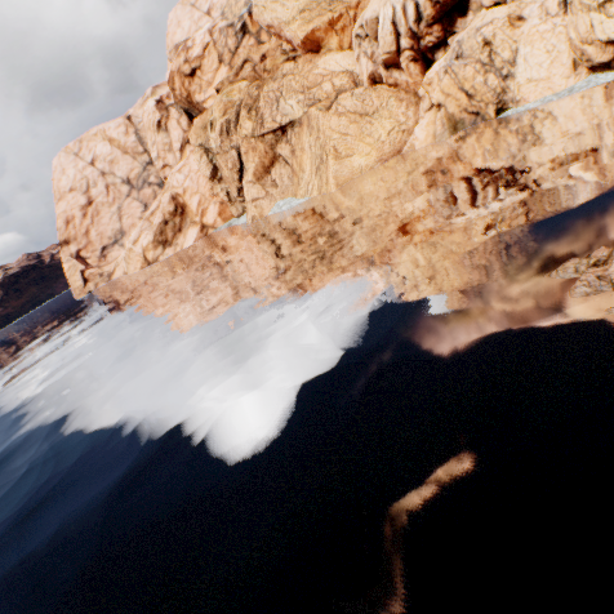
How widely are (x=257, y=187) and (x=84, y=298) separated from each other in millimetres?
42487

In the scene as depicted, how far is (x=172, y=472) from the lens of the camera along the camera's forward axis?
11545 millimetres

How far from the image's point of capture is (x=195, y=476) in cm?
1089

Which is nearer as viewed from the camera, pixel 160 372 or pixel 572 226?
pixel 572 226

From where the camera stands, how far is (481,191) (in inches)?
792

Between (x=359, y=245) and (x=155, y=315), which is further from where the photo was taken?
(x=155, y=315)

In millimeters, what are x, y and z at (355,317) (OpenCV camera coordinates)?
(1665, 409, 14745)

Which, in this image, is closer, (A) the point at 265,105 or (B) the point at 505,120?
(B) the point at 505,120

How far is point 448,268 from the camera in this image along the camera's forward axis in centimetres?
1474

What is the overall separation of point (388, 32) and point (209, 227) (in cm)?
3469

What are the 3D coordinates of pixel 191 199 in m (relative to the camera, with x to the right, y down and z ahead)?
(-18.33, -16.89, 64.46)

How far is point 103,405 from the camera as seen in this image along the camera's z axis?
18996mm

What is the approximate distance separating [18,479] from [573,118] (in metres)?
32.0

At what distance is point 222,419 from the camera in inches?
505

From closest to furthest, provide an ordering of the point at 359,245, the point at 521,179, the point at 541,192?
the point at 541,192 < the point at 521,179 < the point at 359,245

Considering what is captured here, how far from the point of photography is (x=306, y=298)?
18601 mm

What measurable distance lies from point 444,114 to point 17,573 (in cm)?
3942

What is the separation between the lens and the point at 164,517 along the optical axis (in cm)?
997

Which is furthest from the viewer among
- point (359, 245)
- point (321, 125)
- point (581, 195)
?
point (321, 125)

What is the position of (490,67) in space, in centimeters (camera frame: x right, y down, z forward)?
(1336, -1751, 3205)

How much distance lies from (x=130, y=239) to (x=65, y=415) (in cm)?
5347

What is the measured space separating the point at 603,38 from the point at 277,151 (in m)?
31.4

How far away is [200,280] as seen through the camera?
112ft
